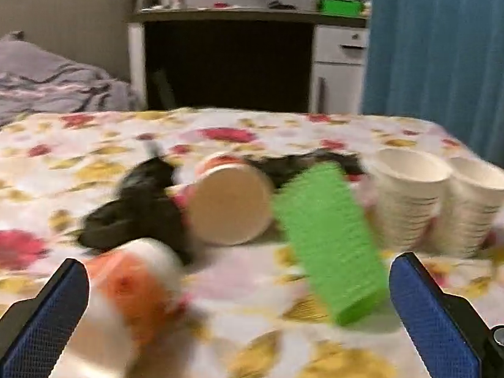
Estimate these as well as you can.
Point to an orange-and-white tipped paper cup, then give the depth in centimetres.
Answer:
column 128, row 308, 17.8 cm
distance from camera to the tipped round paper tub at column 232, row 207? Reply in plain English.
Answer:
That's 30.3 cm.
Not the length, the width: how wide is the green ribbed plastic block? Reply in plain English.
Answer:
I'd estimate 5.8 cm.
